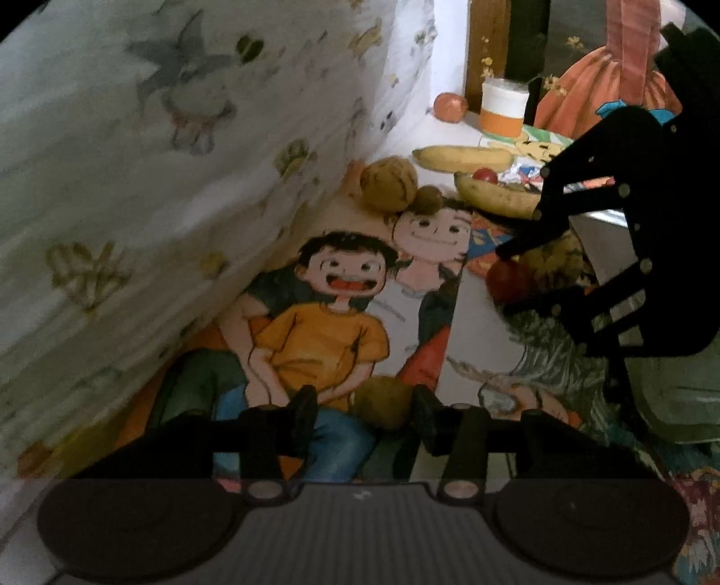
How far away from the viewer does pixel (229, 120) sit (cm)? 12.9 cm
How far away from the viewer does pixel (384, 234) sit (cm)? 28.3 cm
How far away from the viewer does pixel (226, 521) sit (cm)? 4.7 cm
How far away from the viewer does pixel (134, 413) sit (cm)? 15.1 cm
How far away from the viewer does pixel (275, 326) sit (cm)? 20.5 cm
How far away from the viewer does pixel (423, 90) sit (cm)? 51.2 cm
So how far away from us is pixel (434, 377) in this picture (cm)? 18.4 cm
